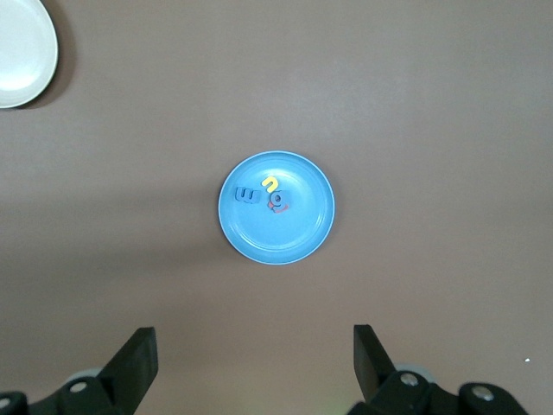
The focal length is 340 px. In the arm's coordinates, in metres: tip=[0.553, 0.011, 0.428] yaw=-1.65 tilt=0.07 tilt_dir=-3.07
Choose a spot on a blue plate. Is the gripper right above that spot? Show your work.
Blue plate: at (277, 198)
Spot straight below the gripper: (267, 199)
Offset right in the image ≈ 0.018 m
Offset up in the image ≈ 0.001 m
Image right, in the arm's axes = (cos(yaw), sin(yaw)) = (cos(-1.65), sin(-1.65)) = (-0.079, -0.997)
Image up, in the arm's axes = (-sin(yaw), cos(yaw)) = (0.997, -0.079)
Move = offset right * image right + offset up * image up = 0.018 * (-0.079, -0.997) + 0.001 * (0.997, -0.079) = (0.000, -0.018) m
New position = tip + move = (0.553, 0.011) + (0.000, -0.018) = (0.553, -0.007) m
Length of the move = sqrt(0.000^2 + (-0.018)^2) = 0.018 m
Lined up (within 0.02 m)? 0.018 < 0.02, so yes
